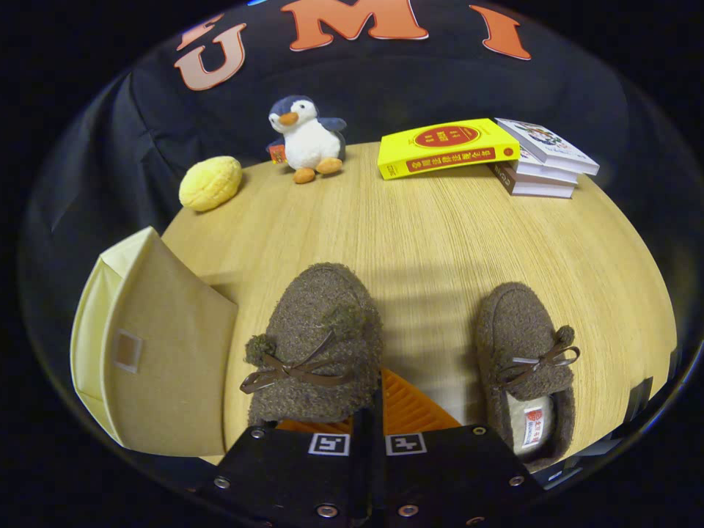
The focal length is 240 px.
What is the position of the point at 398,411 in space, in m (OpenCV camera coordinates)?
(0.020, 0.077, 0.089)

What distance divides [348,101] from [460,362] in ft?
2.27

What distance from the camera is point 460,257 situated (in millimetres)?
287

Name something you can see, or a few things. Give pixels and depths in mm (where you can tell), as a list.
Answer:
- plush penguin (308,140): 421 mm
- beige storage box (166,351)
- yellow bun-shaped toy (210,182): 443 mm
- wooden table (433,226): 329 mm
- yellow book (445,147): 351 mm

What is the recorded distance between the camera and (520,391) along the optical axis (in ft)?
0.38

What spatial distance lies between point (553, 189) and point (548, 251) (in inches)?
6.78

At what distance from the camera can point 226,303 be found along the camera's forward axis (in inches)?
10.91

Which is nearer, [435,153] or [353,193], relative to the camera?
[435,153]

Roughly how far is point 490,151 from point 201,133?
93.3 cm

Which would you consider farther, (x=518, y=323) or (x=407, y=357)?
(x=407, y=357)

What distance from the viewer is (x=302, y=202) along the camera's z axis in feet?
1.41

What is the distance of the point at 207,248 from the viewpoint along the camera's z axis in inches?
16.11

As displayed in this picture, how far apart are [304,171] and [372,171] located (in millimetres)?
138

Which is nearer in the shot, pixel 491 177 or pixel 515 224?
pixel 515 224

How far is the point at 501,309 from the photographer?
0.18 metres

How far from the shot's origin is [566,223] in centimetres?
28.2

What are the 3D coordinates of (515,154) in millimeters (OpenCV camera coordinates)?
(273, -221, 299)

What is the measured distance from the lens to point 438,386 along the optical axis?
19.6cm
